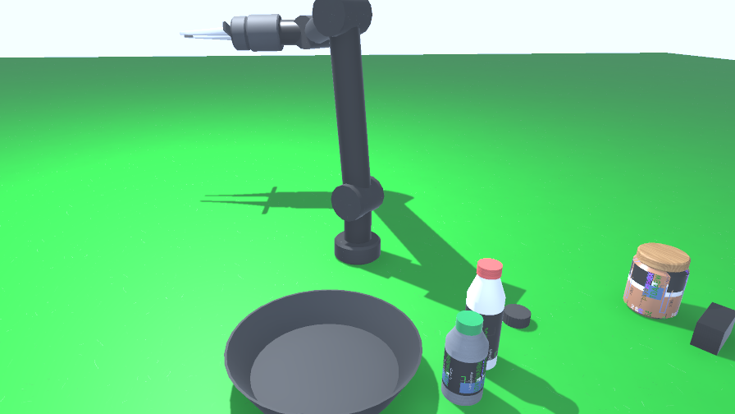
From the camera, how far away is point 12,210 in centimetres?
107.3

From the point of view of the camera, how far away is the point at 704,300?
78.0 cm

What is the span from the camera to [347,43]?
757 mm

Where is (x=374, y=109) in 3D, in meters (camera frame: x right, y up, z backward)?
(0.032, 0.441, -2.201)

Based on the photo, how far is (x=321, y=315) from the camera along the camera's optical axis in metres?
0.70

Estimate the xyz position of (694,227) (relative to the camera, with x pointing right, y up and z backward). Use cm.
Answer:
(70.2, -4.5, -104.2)

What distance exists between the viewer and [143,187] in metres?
1.22

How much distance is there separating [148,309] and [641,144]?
1.65 metres

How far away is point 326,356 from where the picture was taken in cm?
63.4

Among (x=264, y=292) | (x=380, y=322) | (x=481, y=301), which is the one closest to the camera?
(x=481, y=301)

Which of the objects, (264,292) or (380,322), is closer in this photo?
(380,322)

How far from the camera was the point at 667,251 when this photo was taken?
725 mm

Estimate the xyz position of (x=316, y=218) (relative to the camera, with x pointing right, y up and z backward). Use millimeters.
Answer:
(-112, -26, -1056)

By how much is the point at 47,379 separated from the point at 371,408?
1.329 feet

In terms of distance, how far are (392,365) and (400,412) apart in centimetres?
7.5

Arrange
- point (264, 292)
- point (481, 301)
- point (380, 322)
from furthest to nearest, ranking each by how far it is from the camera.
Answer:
point (264, 292)
point (380, 322)
point (481, 301)

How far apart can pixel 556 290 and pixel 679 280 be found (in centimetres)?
17.4

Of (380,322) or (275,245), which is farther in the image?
(275,245)

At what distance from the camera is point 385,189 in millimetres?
1235

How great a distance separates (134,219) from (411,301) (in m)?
0.64

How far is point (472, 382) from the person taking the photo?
55.2 centimetres

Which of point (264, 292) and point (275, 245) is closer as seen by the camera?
point (264, 292)

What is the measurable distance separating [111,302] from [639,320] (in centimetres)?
80.3
